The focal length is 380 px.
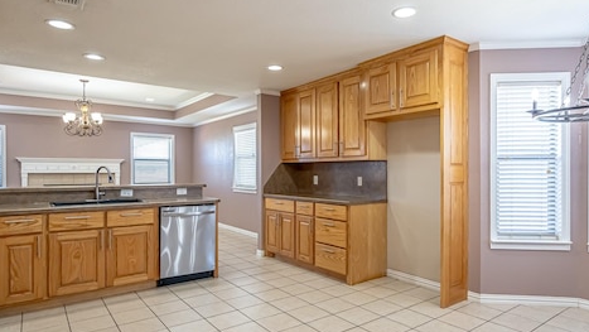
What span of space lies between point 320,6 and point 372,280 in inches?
117

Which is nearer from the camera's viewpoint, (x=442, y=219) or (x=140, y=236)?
(x=442, y=219)

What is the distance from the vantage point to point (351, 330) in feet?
9.83

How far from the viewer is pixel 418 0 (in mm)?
2611

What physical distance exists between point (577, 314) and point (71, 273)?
4520mm

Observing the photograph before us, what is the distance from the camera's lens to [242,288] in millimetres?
4128

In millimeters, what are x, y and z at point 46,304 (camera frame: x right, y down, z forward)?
(-2246, 1263, 3635)

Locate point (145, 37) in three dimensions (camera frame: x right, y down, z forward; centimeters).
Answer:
(-128, -112, 344)

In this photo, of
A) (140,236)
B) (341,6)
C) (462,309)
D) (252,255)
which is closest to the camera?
(341,6)

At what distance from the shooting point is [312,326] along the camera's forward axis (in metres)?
3.09

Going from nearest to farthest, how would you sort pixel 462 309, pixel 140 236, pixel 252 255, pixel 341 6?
pixel 341 6
pixel 462 309
pixel 140 236
pixel 252 255

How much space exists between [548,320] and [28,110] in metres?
8.51

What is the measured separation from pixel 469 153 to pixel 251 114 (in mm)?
4349

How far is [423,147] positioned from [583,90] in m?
1.50

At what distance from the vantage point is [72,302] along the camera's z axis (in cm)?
375

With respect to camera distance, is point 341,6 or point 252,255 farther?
point 252,255

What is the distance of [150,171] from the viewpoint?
351 inches

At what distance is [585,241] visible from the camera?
3232mm

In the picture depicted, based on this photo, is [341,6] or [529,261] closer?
[341,6]

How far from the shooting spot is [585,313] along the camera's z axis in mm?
3136

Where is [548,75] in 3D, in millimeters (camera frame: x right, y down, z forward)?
(2300, -823, 3343)

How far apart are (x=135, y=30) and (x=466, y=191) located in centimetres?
326

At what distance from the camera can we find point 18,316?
136 inches
